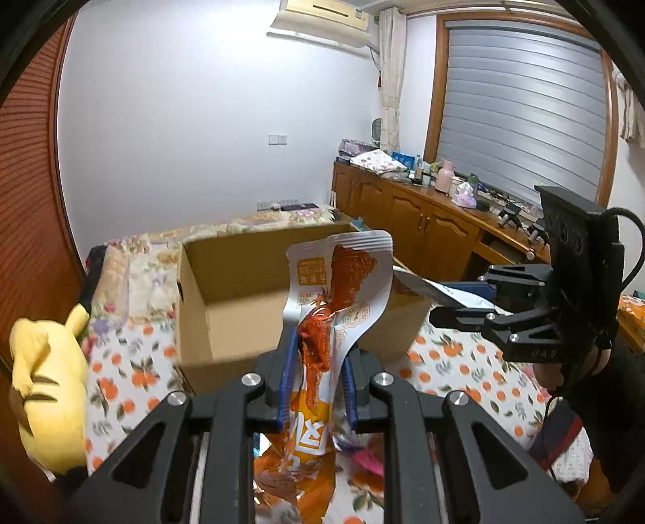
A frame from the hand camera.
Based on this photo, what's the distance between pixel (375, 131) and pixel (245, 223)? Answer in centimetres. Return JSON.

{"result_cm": 167.5}

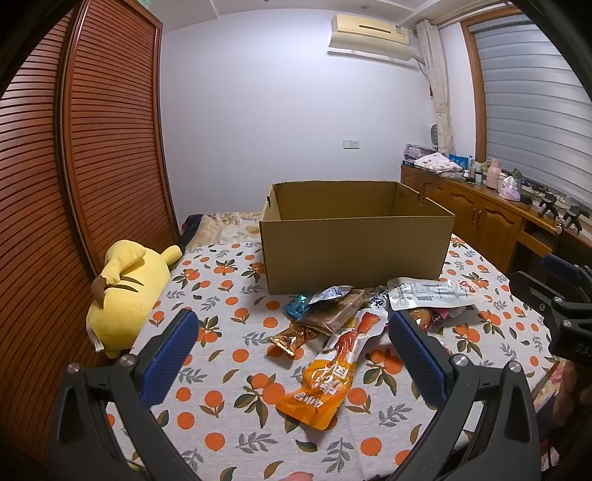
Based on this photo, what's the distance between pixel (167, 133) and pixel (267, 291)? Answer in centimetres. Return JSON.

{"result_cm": 222.7}

